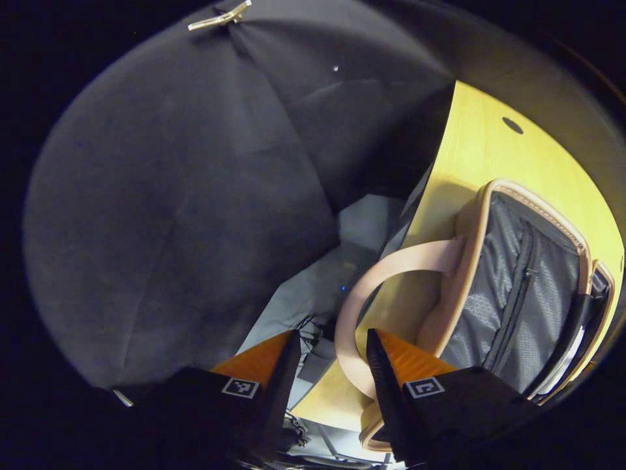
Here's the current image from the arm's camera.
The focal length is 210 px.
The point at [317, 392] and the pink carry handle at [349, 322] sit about 4.6 in from each other.
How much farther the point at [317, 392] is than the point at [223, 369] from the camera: 3.1 in.
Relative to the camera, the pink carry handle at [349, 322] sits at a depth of 5.3 in.
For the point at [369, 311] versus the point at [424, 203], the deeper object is the point at [424, 203].
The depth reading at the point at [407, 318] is 6.2 in.
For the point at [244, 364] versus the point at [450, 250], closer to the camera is the point at [244, 364].
